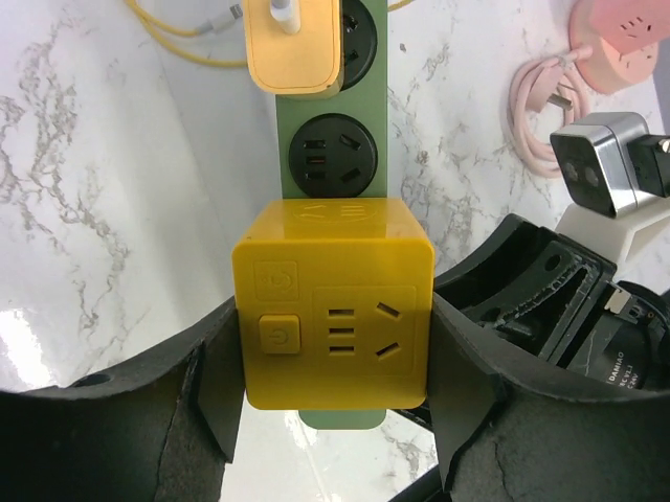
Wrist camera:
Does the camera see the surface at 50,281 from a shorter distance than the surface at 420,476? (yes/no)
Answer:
Yes.
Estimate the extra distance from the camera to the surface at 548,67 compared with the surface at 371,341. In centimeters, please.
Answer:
22.8 centimeters.
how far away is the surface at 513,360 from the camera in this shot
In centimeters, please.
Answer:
8.6 centimeters.
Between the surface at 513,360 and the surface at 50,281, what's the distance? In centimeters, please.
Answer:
22.1 centimeters.
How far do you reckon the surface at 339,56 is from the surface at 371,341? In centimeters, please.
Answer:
8.9 centimeters.
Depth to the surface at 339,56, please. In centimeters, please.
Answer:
12.9 centimeters.
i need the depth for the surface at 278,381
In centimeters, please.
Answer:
12.4 centimeters.
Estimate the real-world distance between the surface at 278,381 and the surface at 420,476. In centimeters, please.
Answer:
23.9 centimeters.
